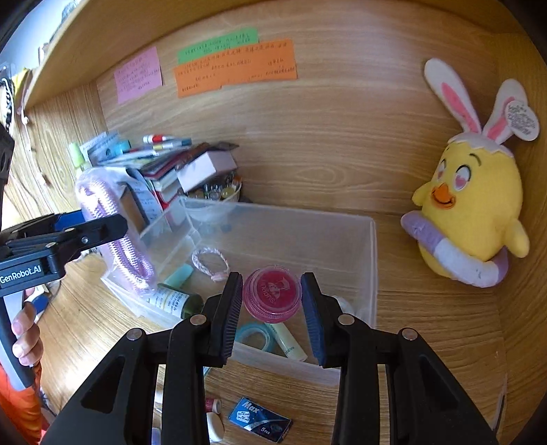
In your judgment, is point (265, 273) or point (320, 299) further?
point (265, 273)

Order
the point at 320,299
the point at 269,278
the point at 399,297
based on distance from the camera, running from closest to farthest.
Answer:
1. the point at 320,299
2. the point at 269,278
3. the point at 399,297

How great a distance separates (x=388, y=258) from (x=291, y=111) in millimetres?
248

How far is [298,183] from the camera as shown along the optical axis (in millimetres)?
353

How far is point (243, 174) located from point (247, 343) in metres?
0.28

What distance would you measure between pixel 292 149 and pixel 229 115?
4.62 inches

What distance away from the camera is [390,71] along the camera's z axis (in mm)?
200

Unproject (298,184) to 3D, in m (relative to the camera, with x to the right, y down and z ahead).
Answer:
(0.042, -0.064, 0.353)

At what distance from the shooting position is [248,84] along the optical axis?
27.2 centimetres

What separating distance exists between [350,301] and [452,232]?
13.6cm

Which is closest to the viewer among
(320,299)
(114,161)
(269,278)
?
(320,299)

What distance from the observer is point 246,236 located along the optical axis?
0.956 feet

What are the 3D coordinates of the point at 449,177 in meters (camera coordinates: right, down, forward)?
(0.197, -0.051, 0.176)

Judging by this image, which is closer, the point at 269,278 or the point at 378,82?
the point at 269,278

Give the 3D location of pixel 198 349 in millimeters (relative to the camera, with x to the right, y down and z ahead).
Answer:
(-26, 44, 61)

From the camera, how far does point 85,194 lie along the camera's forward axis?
4.76 inches

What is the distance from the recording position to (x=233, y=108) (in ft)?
1.00

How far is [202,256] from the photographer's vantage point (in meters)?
0.30

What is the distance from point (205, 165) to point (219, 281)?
6.54 inches

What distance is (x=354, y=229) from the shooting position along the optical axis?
0.735 feet

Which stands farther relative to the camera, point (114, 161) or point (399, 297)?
point (114, 161)

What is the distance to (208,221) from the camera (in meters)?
0.31

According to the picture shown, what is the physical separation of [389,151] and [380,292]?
0.20 meters
